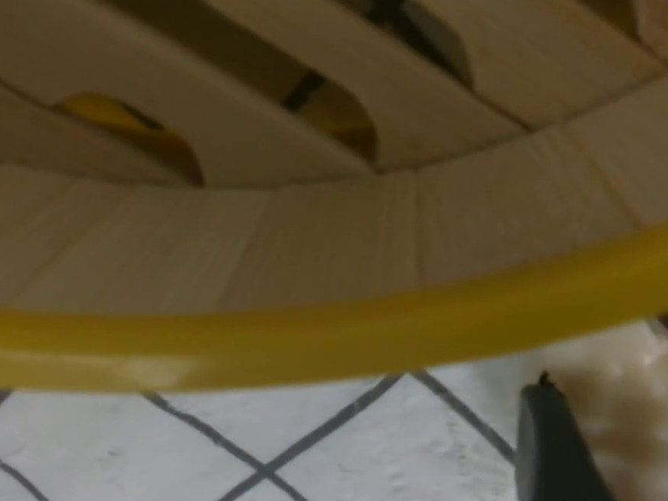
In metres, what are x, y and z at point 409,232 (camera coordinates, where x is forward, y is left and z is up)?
(0.066, -0.007, 0.002)

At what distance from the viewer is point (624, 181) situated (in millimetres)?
61

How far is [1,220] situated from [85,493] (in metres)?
0.095

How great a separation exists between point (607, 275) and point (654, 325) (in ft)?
0.241

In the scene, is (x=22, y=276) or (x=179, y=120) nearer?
(x=22, y=276)

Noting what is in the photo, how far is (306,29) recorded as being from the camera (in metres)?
0.083

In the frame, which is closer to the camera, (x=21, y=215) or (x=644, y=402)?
(x=21, y=215)

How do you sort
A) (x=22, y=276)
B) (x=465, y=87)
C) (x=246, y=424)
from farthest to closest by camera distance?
(x=246, y=424)
(x=465, y=87)
(x=22, y=276)

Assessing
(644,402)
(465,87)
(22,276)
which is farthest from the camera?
(644,402)

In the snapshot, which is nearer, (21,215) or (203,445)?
(21,215)

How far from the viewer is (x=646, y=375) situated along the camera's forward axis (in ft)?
0.350

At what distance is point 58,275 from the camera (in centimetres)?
6.4

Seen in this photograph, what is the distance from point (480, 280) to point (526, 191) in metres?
0.017

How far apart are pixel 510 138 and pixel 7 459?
124 mm

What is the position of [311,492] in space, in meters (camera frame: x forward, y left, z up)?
(0.146, 0.005, -0.051)

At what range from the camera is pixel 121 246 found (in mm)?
71

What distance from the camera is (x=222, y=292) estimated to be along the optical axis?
61 mm

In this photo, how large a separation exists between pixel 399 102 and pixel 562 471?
50mm

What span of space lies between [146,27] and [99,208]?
0.022 m

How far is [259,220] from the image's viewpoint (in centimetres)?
7.7

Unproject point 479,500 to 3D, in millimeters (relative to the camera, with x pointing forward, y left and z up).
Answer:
(143, -30, -52)

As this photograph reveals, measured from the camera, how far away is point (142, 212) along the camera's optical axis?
0.265 ft

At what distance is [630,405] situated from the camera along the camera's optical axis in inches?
4.23
